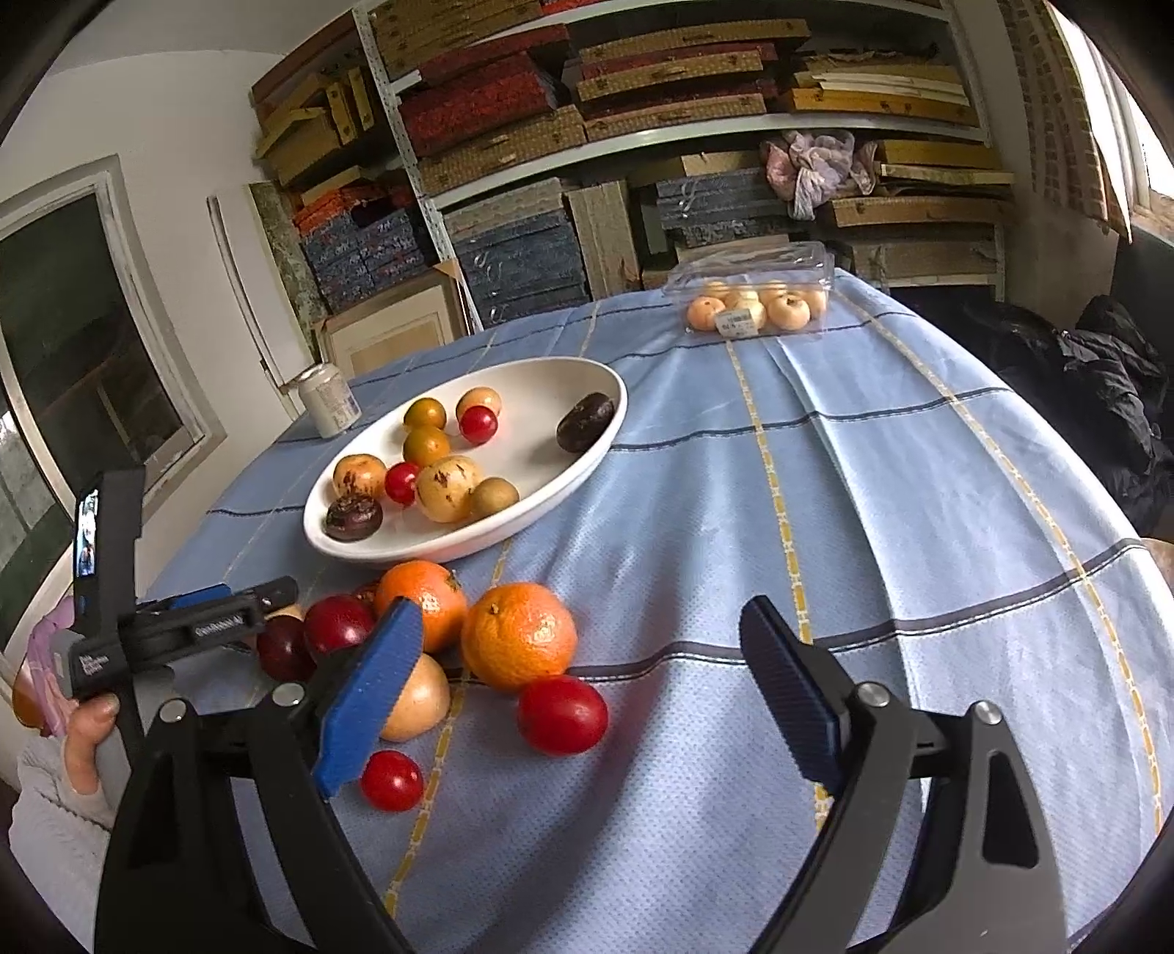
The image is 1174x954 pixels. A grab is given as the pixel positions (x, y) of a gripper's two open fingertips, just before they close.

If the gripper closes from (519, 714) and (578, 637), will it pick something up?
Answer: No

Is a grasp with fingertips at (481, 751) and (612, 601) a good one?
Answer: Yes

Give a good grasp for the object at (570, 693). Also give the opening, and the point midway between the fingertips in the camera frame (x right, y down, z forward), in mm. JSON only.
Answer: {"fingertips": [[458, 664], [635, 675]], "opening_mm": 81, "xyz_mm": [-17, 78, 174]}

